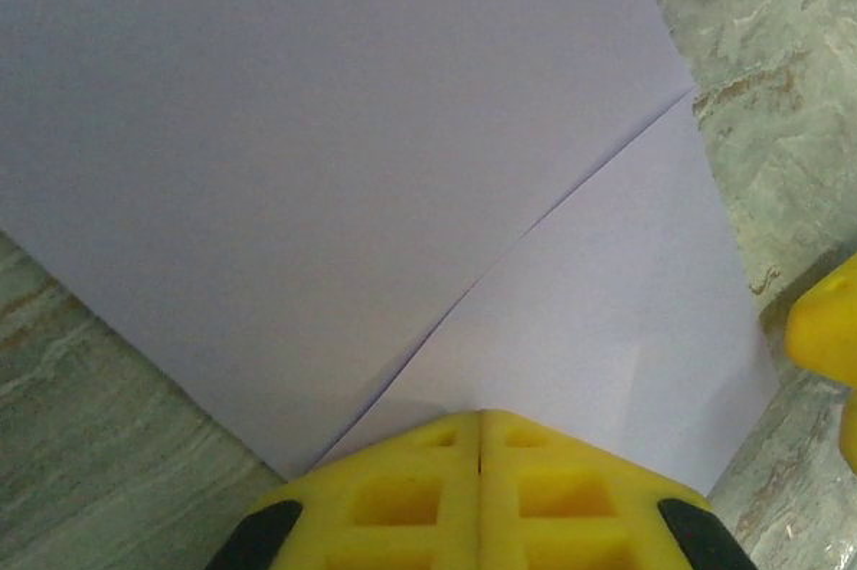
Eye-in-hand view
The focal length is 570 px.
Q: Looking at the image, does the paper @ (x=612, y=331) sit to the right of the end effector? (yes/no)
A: Yes.
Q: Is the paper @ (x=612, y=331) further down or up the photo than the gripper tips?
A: Up.
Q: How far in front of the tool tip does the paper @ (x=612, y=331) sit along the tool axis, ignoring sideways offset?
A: 2.3 cm.
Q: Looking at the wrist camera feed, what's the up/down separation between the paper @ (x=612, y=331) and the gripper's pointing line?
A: 0.6 cm up.
